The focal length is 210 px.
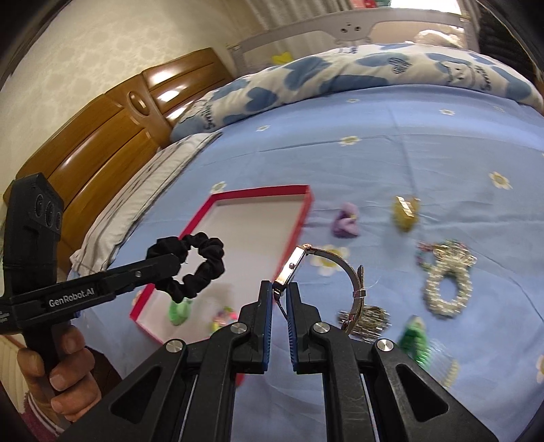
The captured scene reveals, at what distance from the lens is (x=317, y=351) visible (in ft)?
0.235

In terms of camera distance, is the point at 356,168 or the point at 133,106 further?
the point at 133,106

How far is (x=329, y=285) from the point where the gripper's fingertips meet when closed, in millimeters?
108

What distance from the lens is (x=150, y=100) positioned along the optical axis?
867 mm

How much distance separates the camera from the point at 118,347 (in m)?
0.245

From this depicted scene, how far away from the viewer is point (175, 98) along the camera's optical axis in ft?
3.292

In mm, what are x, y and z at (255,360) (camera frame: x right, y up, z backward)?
(-8, -47, -67)

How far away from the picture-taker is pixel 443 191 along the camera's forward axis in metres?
0.233

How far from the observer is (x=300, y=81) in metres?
0.683

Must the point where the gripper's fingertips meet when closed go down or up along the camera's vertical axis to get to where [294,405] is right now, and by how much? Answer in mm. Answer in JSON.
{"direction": "down", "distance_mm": 116}

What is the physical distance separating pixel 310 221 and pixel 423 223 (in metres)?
0.160

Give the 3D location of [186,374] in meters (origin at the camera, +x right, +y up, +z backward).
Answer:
(-0.034, -0.053, -0.061)

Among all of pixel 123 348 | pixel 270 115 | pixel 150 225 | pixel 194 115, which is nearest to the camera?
pixel 123 348

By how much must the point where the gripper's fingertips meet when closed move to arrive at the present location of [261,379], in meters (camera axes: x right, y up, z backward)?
(-0.016, -0.105, -0.038)

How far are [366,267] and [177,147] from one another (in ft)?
2.660

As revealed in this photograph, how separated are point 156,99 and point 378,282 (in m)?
1.365

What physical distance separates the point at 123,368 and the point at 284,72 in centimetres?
104.8

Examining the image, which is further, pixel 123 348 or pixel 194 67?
pixel 194 67

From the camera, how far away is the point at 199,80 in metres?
1.129

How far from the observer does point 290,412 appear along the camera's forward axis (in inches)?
5.33

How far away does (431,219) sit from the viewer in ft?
0.715

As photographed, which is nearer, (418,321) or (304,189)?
(418,321)

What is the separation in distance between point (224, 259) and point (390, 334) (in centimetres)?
24.2

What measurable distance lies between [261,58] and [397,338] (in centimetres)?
188.6

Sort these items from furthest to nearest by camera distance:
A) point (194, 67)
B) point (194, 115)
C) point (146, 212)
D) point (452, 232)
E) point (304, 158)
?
point (194, 67) > point (194, 115) > point (146, 212) > point (304, 158) > point (452, 232)

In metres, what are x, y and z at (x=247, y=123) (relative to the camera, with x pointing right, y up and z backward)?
(-0.119, 0.449, -0.770)

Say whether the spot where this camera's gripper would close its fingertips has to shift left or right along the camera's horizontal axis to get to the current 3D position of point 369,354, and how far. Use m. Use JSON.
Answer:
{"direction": "right", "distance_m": 0.035}
